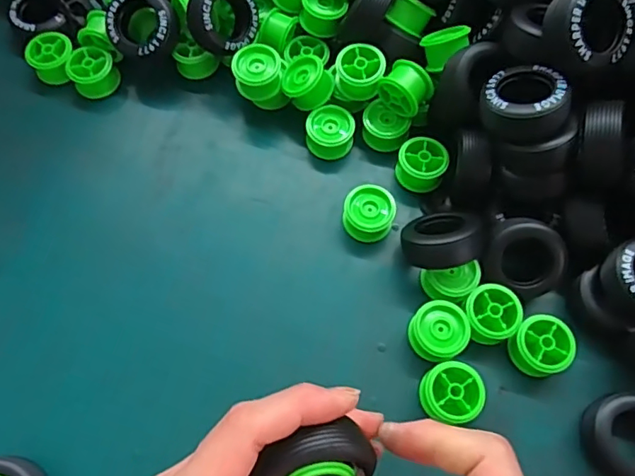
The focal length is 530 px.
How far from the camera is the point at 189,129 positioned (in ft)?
1.307

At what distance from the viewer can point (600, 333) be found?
33.3 centimetres

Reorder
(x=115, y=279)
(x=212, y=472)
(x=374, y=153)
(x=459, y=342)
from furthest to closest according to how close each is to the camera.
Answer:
(x=374, y=153) → (x=115, y=279) → (x=459, y=342) → (x=212, y=472)

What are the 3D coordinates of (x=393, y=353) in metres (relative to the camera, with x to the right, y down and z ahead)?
(0.048, 0.073, 0.337)

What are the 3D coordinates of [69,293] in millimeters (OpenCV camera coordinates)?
(-164, 37, 353)

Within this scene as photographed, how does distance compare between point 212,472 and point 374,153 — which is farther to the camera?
point 374,153

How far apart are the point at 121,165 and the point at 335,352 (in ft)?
0.673

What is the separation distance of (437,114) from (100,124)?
0.248 m

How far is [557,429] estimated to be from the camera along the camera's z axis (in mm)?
320

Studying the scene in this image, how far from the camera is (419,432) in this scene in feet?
0.718

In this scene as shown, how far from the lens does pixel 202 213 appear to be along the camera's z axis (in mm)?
370

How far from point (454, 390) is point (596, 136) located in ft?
0.535

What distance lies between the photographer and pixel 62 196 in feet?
1.229

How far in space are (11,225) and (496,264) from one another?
0.326 metres

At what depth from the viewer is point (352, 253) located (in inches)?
14.33

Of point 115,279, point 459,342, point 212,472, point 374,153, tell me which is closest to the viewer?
point 212,472

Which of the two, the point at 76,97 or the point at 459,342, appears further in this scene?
the point at 76,97

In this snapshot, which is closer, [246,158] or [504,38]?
[504,38]

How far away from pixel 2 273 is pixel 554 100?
14.28 inches

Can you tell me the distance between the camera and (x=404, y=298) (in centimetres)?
35.4

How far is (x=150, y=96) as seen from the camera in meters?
0.412

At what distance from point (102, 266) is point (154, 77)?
0.516ft

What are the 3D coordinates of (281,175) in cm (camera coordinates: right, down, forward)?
(-2.6, -4.6, 38.6)
